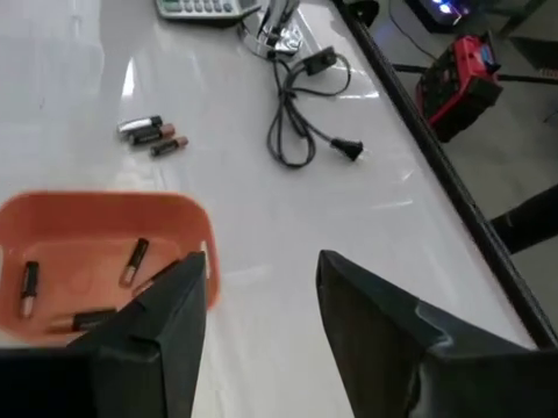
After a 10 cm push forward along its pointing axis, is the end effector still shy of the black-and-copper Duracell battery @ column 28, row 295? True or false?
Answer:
true
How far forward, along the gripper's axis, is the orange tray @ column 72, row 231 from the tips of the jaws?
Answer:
18.7 cm
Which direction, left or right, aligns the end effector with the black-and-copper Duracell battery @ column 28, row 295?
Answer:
left
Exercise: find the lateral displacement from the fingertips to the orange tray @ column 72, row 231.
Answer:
left: 14.1 cm
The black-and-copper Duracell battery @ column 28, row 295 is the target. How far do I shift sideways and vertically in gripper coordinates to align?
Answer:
left: 16.0 cm, down: 10.1 cm
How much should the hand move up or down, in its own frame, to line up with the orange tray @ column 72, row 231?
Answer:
down: 7.0 cm
